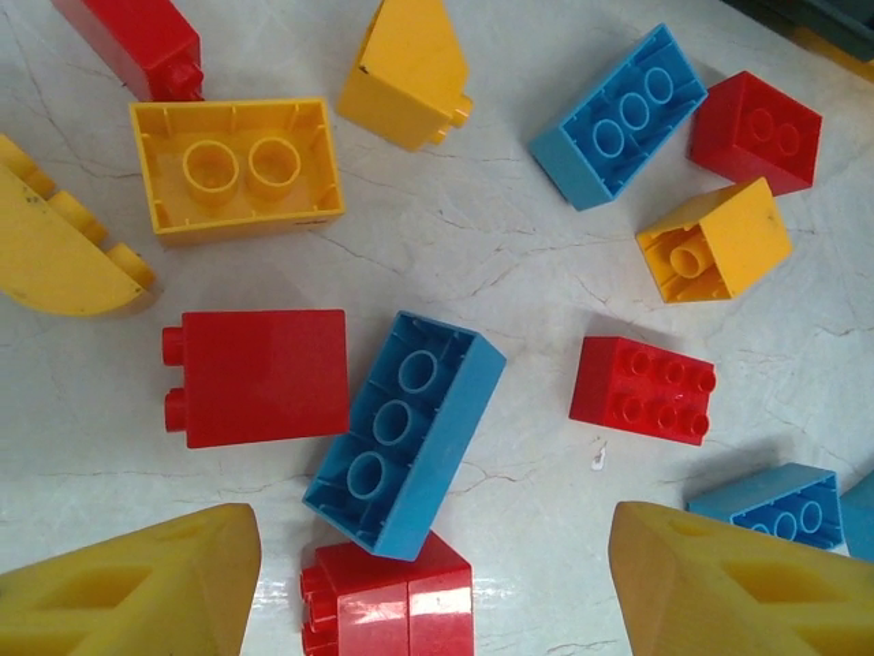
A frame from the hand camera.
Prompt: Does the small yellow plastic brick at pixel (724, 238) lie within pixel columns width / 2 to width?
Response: Yes.

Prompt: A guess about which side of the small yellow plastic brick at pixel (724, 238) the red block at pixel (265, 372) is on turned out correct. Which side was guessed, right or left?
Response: Left.

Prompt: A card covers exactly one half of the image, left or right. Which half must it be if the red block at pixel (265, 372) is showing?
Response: Right.

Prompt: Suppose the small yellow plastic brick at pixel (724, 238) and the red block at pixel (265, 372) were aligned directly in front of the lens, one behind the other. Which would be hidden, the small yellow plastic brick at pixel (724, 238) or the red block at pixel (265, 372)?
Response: The small yellow plastic brick.

